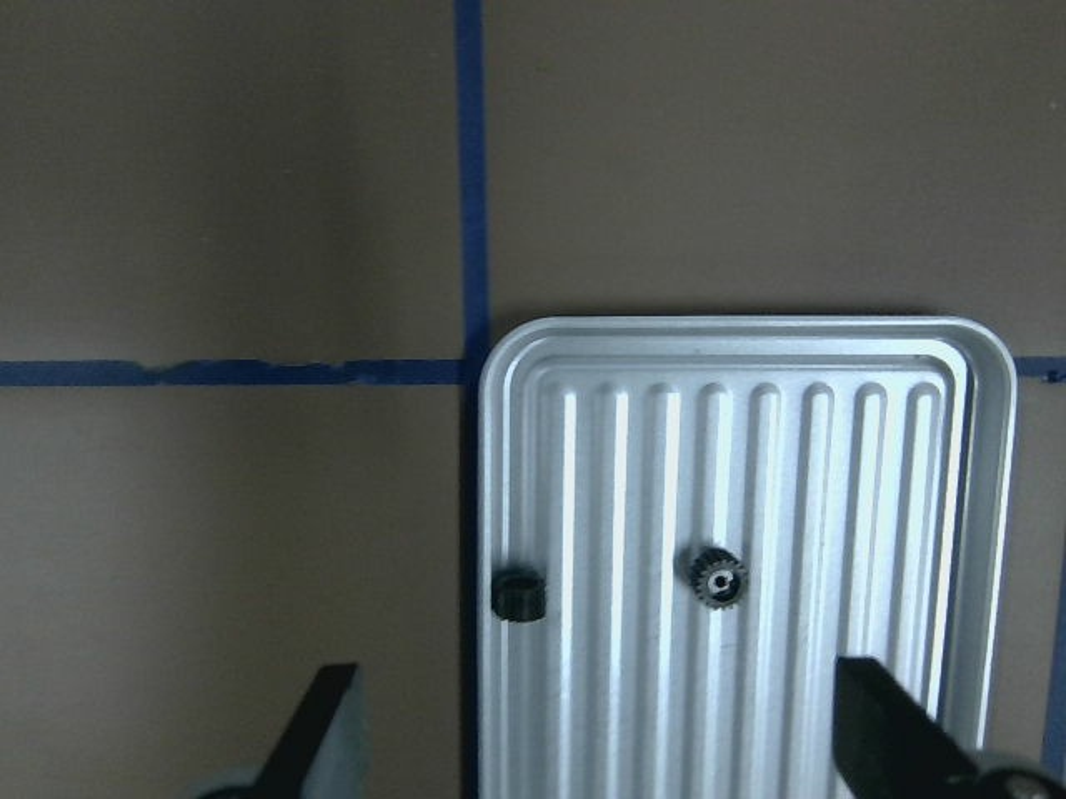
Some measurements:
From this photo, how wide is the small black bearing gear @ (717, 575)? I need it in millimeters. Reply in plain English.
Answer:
The real width of the small black bearing gear @ (717, 575) is roughly 22 millimetres.
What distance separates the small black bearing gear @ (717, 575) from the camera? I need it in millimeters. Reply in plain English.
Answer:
The distance from the camera to the small black bearing gear @ (717, 575) is 299 millimetres.
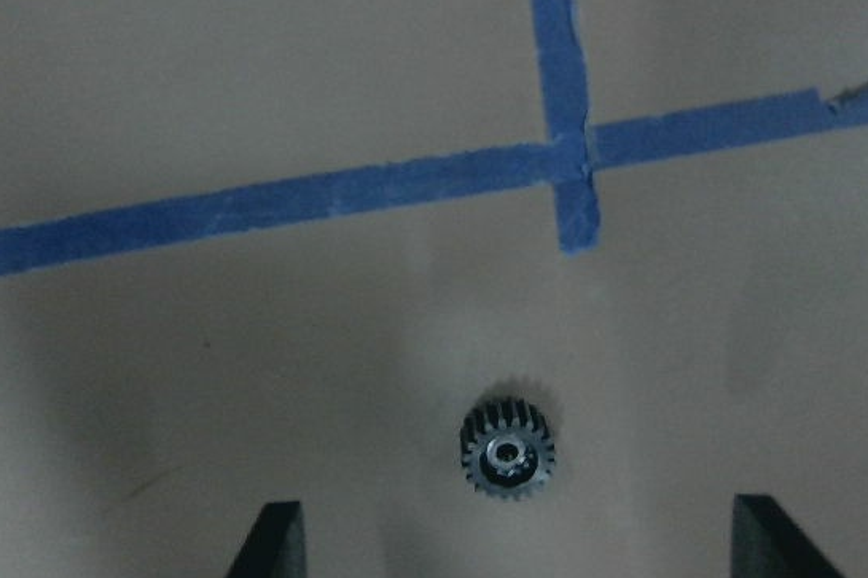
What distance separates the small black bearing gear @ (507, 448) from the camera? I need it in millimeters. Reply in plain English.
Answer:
The distance from the camera to the small black bearing gear @ (507, 448) is 175 millimetres.
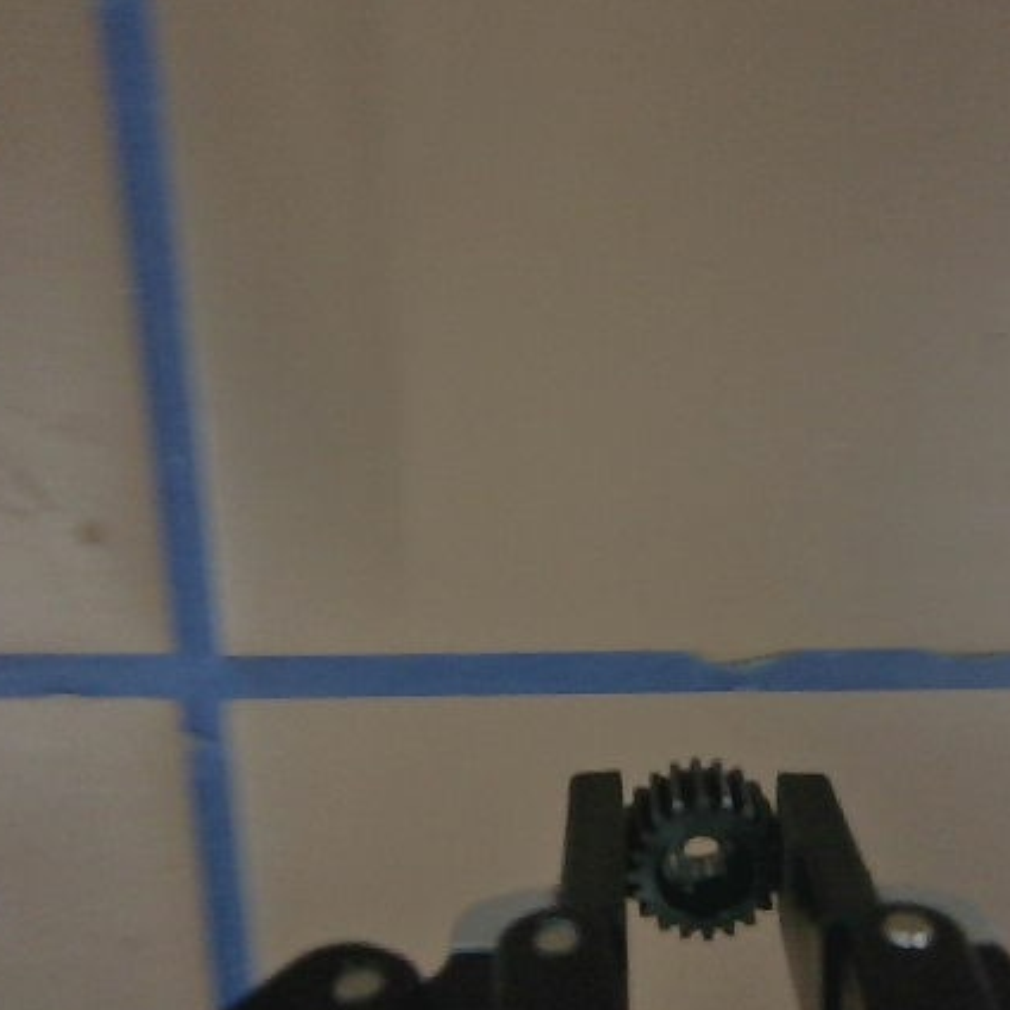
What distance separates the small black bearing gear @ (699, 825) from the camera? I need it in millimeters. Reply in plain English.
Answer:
The distance from the camera to the small black bearing gear @ (699, 825) is 139 millimetres.
